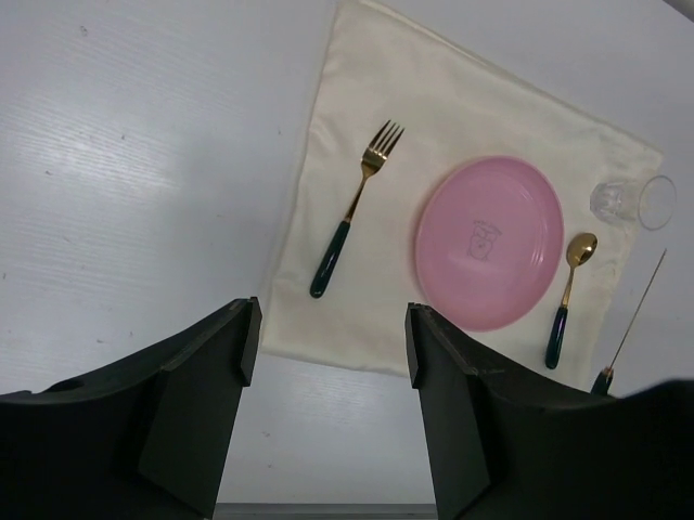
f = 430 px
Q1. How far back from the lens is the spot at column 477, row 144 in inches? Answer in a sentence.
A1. It's 18.4 inches away.

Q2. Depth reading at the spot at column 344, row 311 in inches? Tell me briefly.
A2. Somewhere near 17.8 inches.

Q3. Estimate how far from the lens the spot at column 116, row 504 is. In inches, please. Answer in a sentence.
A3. It's roughly 2.8 inches from the lens.

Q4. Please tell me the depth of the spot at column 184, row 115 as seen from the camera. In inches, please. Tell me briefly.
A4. 14.4 inches or so.

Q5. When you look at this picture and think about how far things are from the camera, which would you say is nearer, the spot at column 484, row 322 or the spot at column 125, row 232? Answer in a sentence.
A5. The spot at column 125, row 232 is closer to the camera.

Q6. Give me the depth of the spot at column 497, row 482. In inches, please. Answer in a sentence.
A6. It's roughly 2.6 inches from the lens.

